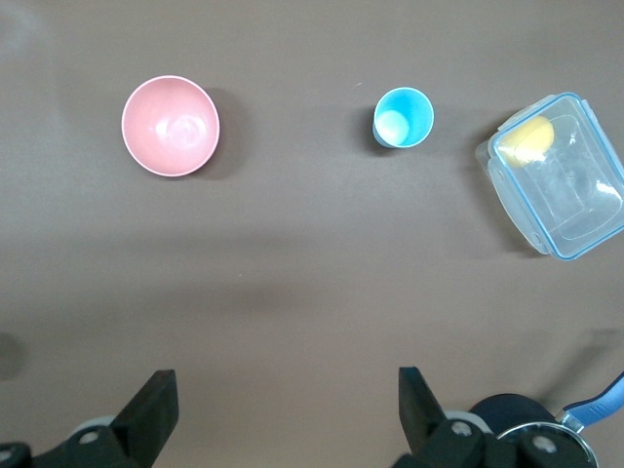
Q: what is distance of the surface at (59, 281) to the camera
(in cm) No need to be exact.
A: around 59 cm
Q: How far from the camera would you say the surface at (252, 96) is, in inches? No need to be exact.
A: around 22 in
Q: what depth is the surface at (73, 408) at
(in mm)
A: around 614 mm
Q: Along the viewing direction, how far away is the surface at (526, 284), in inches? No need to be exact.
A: around 23 in
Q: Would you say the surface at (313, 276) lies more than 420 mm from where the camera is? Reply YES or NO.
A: YES
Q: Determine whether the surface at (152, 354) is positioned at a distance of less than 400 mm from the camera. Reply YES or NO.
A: NO
